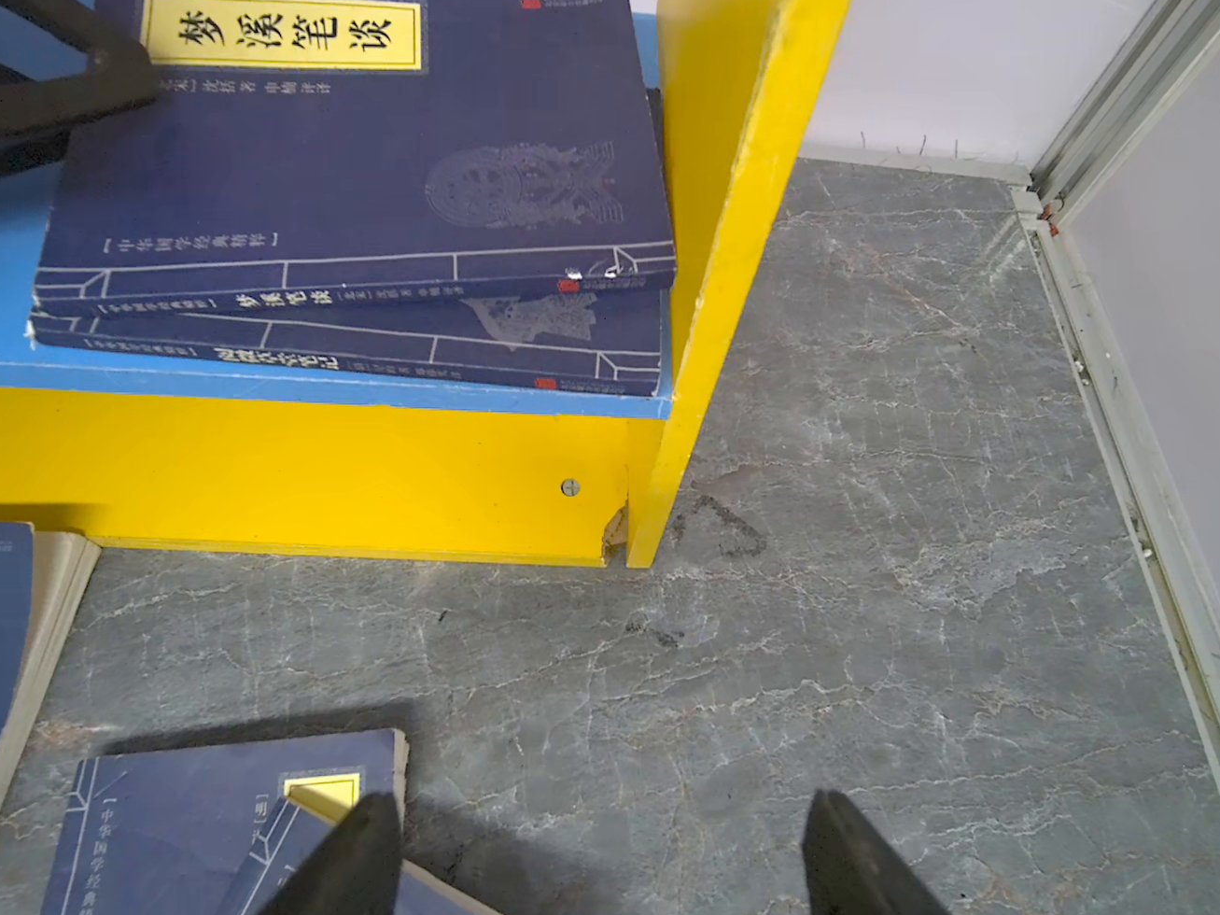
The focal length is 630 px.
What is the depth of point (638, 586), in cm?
32.0
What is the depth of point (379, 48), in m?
0.21
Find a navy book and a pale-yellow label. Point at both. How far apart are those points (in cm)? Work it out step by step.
Navy book: pixel (165, 815), depth ≈ 25.2 cm
Pale-yellow label: pixel (203, 30), depth ≈ 21.2 cm
Offset across the image ≈ 27.0 cm
Depth offset = 25.2 - 21.2 = 4.0 cm
Straight-line distance = sqrt(offset across the image^2 + depth offset^2) = sqrt(27.0^2 + 4.0^2) = 27.3 cm
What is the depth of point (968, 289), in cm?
43.2
